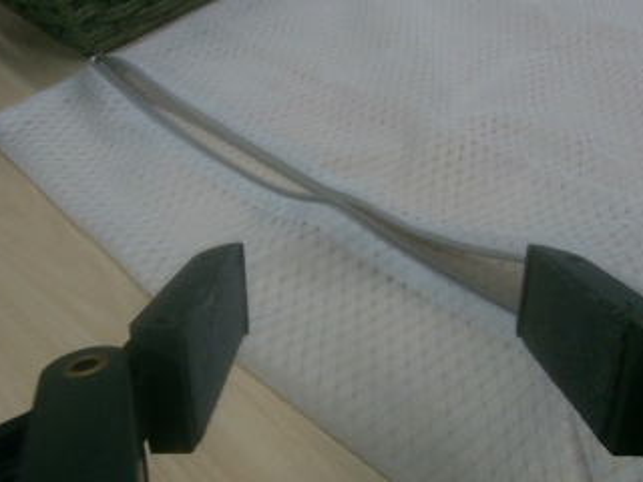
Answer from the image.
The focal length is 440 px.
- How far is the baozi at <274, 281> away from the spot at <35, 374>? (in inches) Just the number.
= Can't see any baozi.
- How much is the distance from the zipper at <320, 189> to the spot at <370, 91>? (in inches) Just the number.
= 3.4
